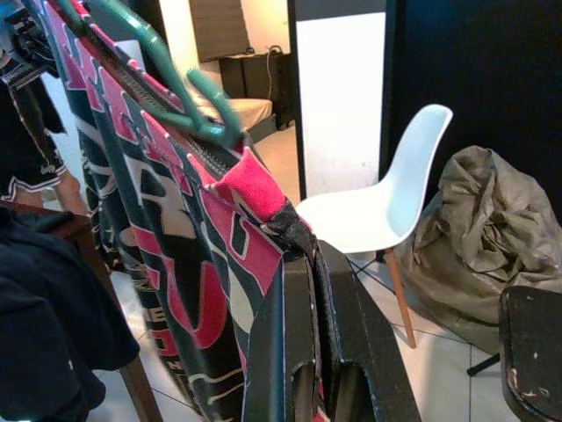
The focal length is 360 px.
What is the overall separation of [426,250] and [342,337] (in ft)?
3.997

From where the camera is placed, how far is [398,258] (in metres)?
1.261

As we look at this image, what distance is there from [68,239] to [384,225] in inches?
33.30

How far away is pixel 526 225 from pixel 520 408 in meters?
0.526

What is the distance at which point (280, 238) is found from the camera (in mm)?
96

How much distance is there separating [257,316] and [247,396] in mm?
17

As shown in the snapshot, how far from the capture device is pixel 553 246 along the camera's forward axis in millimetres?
922

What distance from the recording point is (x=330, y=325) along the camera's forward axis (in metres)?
0.073

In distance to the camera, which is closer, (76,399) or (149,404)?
(76,399)

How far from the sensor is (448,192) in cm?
109.9

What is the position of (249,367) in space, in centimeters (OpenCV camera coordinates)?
(-0.5, 3.3, 7.1)

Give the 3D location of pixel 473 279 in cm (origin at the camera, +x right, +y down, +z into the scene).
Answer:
(56.8, 21.6, 101.1)

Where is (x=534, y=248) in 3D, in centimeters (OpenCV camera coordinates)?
(67.5, 11.6, 91.7)

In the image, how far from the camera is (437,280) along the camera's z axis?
113.3 centimetres

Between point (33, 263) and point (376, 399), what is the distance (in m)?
0.685

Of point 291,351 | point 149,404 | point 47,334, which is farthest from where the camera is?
point 149,404

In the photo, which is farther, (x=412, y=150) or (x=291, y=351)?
(x=412, y=150)

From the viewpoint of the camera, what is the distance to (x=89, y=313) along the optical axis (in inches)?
27.68

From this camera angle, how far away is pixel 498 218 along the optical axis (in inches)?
39.74

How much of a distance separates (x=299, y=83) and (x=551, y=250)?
954 mm

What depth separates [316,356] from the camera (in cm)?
6.7

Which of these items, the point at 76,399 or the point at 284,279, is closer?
the point at 284,279

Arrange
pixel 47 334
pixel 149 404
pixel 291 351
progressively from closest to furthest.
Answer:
pixel 291 351 → pixel 47 334 → pixel 149 404
